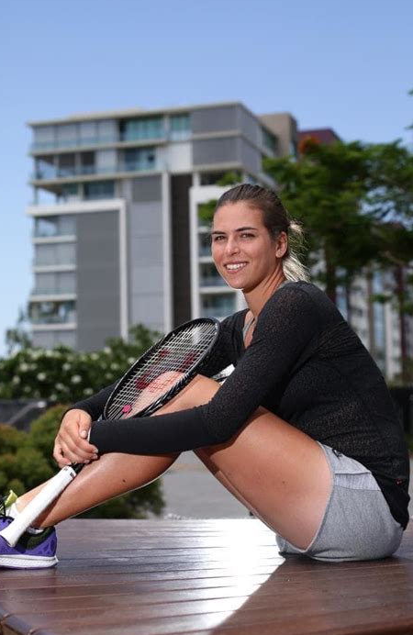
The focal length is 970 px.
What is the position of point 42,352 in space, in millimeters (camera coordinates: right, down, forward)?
(-3639, 785, 21641)

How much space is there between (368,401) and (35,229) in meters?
72.1

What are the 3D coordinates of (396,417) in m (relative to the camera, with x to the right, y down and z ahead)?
(0.56, 0.30, 2.89)

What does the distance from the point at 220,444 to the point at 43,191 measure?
74.2 metres

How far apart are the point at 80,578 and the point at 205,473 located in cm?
1199

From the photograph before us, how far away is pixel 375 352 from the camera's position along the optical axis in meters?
78.0

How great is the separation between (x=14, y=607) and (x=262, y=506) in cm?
85

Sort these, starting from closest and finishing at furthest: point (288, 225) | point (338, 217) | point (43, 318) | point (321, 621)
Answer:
point (321, 621) < point (288, 225) < point (338, 217) < point (43, 318)

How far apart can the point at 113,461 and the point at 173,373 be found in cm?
33

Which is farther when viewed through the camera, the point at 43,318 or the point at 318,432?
the point at 43,318

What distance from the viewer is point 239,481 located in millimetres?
2752

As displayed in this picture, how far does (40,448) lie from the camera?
25.1 feet

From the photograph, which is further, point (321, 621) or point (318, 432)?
point (318, 432)

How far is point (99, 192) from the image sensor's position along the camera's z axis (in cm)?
7364

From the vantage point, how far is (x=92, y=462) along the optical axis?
110 inches

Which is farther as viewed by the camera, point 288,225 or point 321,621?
point 288,225

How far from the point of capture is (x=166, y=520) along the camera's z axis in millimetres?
4535

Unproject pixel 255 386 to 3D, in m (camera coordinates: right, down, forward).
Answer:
(0.13, 0.19, 2.66)

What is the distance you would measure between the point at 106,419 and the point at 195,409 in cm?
35

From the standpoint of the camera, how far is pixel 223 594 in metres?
2.33

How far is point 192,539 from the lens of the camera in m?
3.63

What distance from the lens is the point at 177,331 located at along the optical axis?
3188mm

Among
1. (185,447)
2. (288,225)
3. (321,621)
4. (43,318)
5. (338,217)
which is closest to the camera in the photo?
(321,621)
